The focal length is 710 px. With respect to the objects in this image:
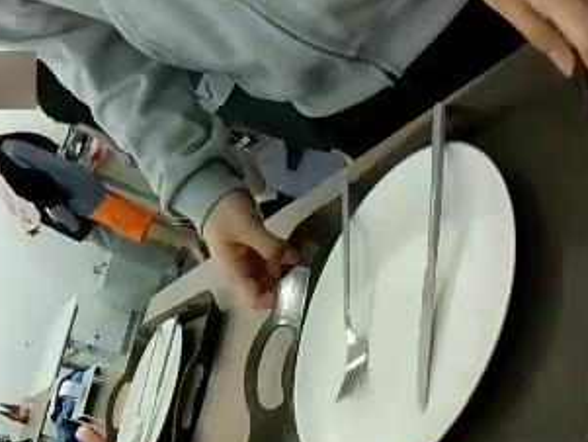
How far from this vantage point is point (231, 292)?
0.911 m

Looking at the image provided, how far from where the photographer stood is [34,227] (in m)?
4.842

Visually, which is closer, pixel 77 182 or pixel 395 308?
pixel 395 308

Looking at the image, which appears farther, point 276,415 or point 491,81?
point 276,415

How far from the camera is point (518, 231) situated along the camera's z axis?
44.4 centimetres

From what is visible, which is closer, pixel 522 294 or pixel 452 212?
pixel 522 294

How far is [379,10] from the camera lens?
62.5cm

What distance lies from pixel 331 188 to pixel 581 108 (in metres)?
0.357

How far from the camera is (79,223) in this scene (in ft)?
14.841

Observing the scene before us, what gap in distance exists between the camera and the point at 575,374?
1.162 ft

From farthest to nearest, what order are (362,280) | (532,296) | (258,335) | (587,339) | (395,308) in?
1. (258,335)
2. (362,280)
3. (395,308)
4. (532,296)
5. (587,339)

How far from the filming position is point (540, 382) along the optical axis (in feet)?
1.237

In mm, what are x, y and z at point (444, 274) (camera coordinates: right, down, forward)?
(107, 37, 493)

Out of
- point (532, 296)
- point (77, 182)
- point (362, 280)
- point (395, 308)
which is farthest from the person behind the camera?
point (77, 182)

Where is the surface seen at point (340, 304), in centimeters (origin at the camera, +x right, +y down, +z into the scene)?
(4.1, 7.0, 60.3)

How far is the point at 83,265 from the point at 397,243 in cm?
490.4

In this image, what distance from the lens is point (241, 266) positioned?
728mm

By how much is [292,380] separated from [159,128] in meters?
0.319

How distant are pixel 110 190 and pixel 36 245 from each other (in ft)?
3.384

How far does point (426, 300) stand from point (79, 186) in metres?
4.125

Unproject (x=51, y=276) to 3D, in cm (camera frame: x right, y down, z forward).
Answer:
(-179.9, 39.9, 505.6)

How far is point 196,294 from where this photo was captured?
106.9 cm

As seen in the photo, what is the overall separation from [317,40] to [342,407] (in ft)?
1.079
